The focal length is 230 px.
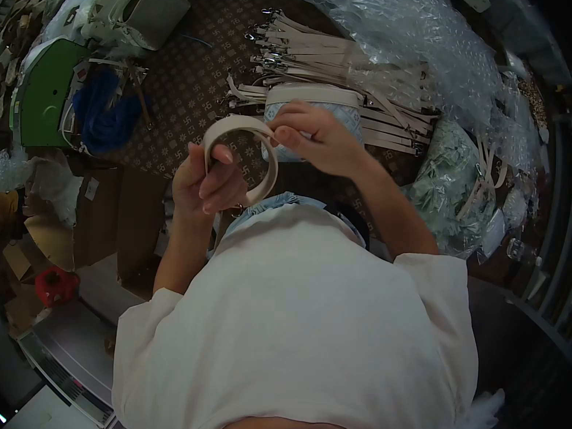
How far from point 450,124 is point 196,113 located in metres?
0.665

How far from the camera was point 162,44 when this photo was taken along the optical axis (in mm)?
455

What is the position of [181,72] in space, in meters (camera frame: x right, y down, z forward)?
(-0.278, -0.399, 0.483)

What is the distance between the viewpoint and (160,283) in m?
0.299

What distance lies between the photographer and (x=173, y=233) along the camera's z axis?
10.91 inches

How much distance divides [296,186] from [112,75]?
0.683 metres

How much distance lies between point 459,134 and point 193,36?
772mm

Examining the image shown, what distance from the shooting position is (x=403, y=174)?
1.669 feet

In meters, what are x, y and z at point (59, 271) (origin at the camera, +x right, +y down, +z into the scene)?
(-2.193, 0.577, 1.291)

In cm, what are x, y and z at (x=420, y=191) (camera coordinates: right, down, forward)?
(31.9, -5.4, 46.1)

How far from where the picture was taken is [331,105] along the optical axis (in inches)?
16.16

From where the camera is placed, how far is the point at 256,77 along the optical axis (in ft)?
1.544

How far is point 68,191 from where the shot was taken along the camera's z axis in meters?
0.852

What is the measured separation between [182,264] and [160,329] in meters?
0.118

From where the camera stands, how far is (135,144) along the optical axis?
524 millimetres

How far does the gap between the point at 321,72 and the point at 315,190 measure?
0.282 meters

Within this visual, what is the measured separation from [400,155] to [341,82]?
231 mm

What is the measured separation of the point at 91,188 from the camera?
650mm
